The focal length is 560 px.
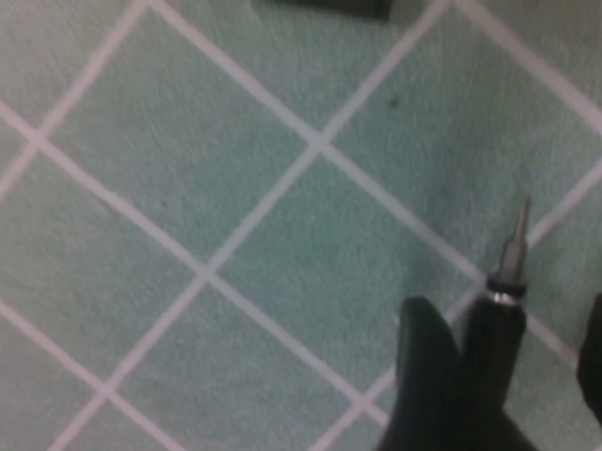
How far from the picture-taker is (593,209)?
115 millimetres

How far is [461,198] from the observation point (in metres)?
0.117

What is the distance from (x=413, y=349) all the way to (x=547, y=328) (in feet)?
0.142

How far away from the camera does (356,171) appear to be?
118 millimetres

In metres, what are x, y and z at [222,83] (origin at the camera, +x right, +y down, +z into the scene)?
(-0.015, -0.031, 0.118)

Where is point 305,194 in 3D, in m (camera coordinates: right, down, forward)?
(0.003, -0.008, 0.120)

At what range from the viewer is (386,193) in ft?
0.389

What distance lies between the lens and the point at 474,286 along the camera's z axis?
4.74 inches

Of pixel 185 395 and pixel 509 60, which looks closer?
pixel 509 60

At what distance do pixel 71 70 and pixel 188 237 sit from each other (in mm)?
43

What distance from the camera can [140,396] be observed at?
13.3 cm

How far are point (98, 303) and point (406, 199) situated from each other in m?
0.073

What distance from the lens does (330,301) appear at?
12.4cm

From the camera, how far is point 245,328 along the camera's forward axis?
0.127m

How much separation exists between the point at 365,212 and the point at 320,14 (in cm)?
4.1

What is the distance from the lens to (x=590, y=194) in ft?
0.377

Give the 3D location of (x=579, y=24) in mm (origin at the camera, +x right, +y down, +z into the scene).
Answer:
(55, -40, 110)

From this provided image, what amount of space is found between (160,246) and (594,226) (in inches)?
3.59
